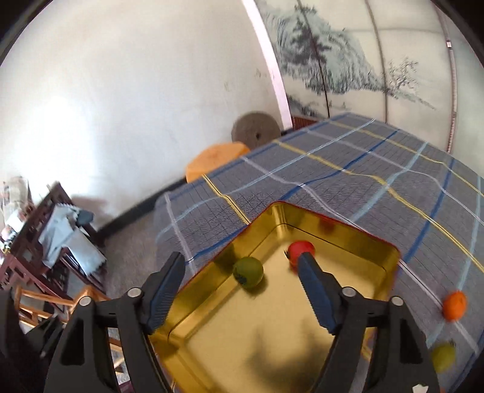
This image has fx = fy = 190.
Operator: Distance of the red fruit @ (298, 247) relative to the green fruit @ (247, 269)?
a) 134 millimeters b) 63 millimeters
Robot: b)
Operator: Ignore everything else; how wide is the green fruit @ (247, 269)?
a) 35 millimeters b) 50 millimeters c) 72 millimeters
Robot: a)
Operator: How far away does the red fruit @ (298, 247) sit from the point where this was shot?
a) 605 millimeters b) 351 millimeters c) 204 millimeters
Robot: c)
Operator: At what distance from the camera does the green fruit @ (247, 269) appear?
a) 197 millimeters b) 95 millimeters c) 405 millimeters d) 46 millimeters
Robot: a)
